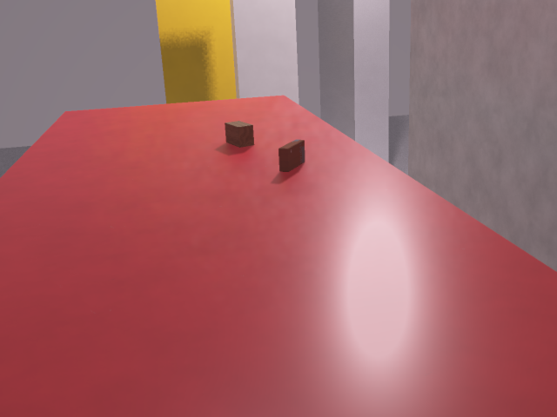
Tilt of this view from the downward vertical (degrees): 72
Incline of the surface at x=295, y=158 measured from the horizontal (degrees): 90
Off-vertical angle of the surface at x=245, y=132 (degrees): 0
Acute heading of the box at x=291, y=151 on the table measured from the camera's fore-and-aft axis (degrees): 26
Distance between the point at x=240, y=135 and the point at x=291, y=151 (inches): 6.9
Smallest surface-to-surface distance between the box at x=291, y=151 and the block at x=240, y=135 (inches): 5.5
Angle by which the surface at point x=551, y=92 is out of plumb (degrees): 0
